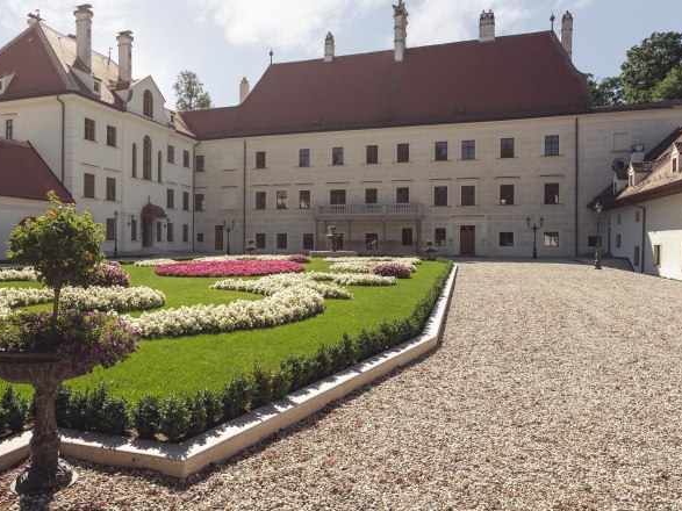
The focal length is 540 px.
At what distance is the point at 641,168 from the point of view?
30488 mm

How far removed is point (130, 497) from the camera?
4073 millimetres

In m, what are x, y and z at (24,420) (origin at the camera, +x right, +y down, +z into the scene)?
(-3.05, 1.60, 5.04)

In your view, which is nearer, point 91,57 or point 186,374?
point 186,374

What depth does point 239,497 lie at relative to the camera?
4172mm

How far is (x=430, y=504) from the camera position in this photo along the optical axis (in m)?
4.16

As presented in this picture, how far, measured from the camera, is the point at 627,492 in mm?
4494

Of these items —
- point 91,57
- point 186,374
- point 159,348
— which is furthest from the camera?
point 91,57

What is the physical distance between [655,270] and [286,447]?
1044 inches

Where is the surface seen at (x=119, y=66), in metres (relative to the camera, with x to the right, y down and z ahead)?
(-17.60, -14.98, 41.86)

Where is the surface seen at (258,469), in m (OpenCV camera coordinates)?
(-0.72, 1.87, 4.68)

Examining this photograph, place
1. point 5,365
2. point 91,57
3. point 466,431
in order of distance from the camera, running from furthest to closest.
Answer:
point 91,57 > point 466,431 > point 5,365

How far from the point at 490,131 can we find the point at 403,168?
285 inches

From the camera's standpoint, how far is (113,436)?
16.2ft

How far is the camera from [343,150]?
1818 inches

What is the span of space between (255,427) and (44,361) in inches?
81.8

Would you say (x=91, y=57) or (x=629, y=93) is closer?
(x=91, y=57)

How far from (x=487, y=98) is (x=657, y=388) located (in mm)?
40065

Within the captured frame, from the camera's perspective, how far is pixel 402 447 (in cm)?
525

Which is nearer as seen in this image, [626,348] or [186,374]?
[186,374]

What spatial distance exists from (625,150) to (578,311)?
3086cm

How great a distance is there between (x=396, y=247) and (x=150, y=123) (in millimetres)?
21744

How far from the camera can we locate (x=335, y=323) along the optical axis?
34.8 ft
